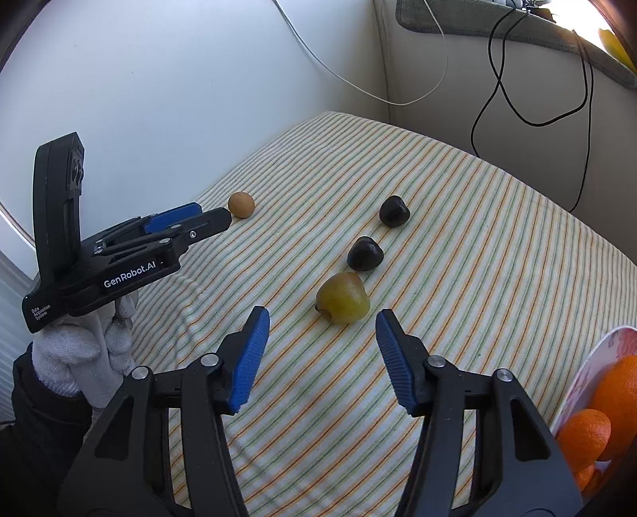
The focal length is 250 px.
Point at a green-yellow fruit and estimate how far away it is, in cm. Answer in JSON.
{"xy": [341, 298], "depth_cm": 13.8}
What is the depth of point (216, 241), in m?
0.217
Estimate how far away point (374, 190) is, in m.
0.210
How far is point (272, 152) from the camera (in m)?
0.285
